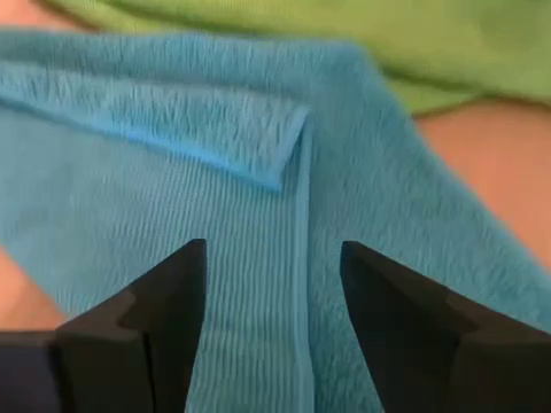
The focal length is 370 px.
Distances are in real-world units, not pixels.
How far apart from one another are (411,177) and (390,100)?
0.038 meters

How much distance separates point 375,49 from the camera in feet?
0.612

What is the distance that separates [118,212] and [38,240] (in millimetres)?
34

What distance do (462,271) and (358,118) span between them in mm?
73

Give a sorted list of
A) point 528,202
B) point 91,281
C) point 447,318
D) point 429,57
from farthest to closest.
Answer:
point 429,57 → point 528,202 → point 91,281 → point 447,318

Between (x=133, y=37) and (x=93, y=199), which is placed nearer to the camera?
(x=93, y=199)

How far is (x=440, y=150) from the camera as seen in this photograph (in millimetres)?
171

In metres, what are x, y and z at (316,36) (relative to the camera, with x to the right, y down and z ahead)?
(0.020, -0.084, 0.187)

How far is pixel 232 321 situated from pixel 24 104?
0.138 meters

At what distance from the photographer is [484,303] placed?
0.436 feet

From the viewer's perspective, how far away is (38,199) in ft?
0.484

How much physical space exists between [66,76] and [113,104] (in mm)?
29

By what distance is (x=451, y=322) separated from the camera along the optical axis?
66mm

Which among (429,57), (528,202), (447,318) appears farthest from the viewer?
(429,57)

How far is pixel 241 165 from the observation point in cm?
14.7

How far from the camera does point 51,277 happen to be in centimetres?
13.3

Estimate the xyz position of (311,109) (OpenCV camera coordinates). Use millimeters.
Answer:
(15, -42, 164)

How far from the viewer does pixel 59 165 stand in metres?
0.154

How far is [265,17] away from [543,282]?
16.5 centimetres

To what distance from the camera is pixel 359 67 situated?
17.3cm

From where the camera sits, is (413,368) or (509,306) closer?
(413,368)

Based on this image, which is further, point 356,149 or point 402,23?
point 402,23

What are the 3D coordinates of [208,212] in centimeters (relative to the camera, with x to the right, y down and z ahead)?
(-2.6, 0.2, 14.4)
